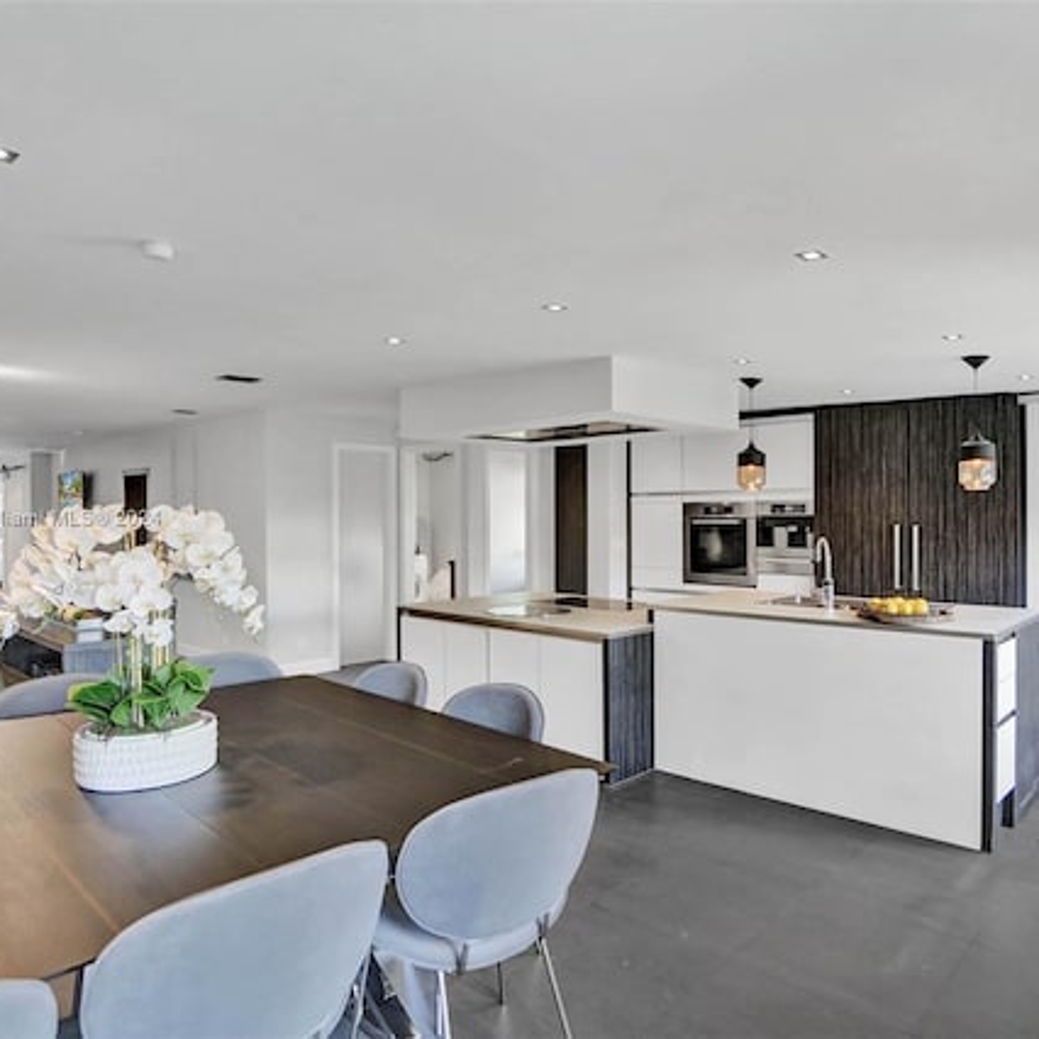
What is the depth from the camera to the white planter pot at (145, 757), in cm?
192.0
